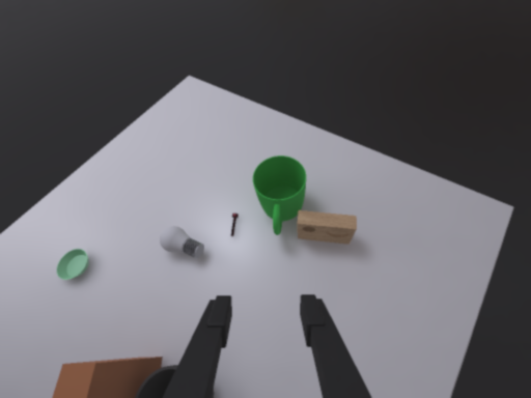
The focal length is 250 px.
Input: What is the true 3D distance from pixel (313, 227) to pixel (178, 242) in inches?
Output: 8.4
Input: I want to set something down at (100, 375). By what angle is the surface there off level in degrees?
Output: 90
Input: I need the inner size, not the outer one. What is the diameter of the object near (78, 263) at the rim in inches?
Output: 2.0
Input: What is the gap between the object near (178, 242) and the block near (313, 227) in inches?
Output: 6.0
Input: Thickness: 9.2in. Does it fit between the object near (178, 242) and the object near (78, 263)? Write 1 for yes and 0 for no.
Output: 0
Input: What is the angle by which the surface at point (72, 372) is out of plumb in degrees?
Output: 90
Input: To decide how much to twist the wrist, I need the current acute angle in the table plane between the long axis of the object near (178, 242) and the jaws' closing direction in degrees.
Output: 26
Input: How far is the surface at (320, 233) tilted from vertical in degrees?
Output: 0
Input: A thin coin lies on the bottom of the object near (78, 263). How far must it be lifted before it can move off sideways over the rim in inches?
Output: 0.5
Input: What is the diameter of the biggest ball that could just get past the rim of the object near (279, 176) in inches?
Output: 3.1
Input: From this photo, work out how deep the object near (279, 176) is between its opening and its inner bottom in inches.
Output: 3.2
